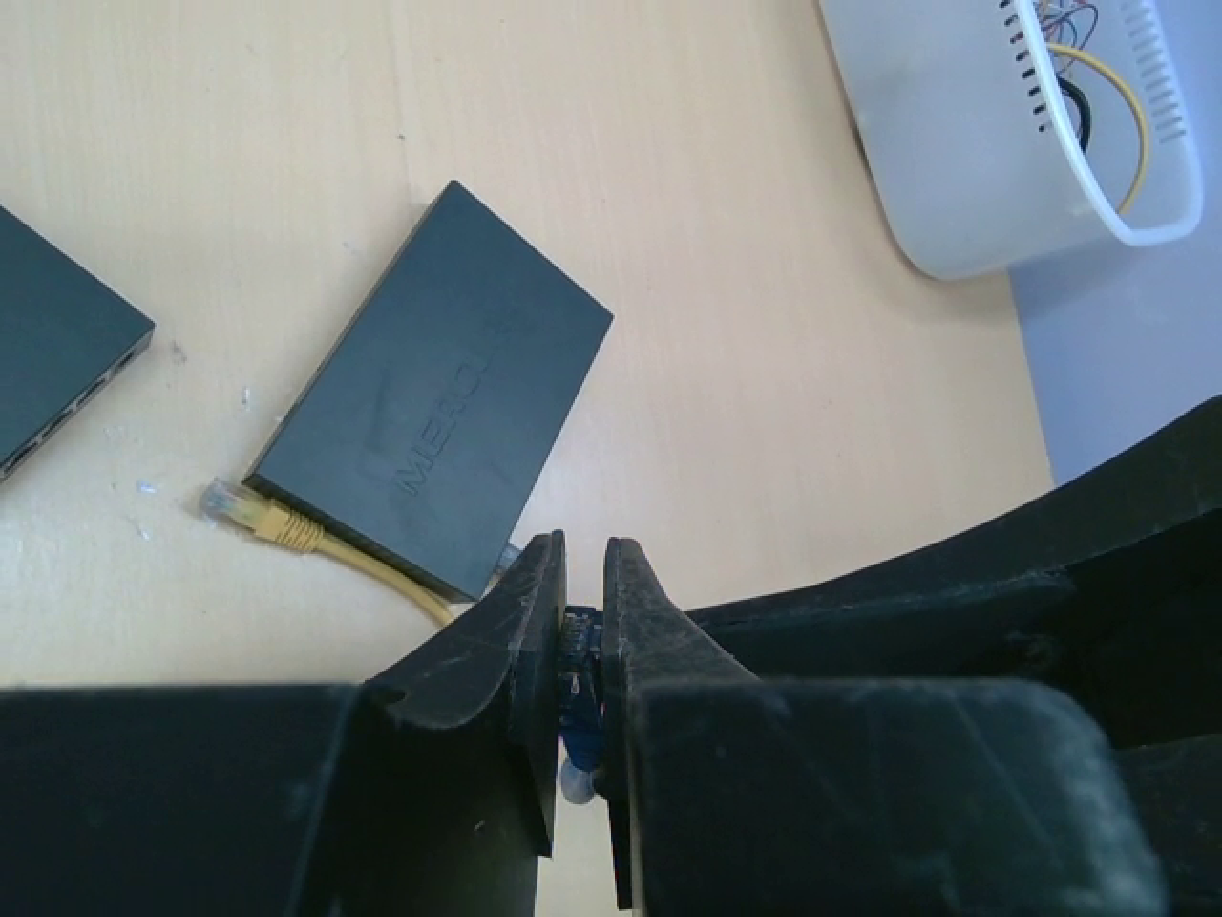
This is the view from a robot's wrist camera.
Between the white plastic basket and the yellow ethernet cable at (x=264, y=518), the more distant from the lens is the white plastic basket.
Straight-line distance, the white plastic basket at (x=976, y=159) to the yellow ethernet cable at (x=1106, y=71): 18.6 cm.
